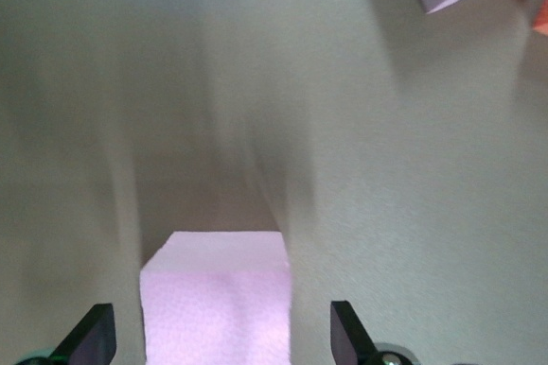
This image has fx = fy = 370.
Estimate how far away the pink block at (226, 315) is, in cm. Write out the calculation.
Actual size: about 5.6 cm
Opposite edges: (144, 315), (289, 315)
Size in the image = 289 - 144 = 145 px
Depth = focal length * actual size / size in the image = 370 * 5.6 / 145 = 14.3 cm
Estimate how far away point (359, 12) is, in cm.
18.8
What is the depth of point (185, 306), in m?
0.140
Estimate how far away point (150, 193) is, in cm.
20.2
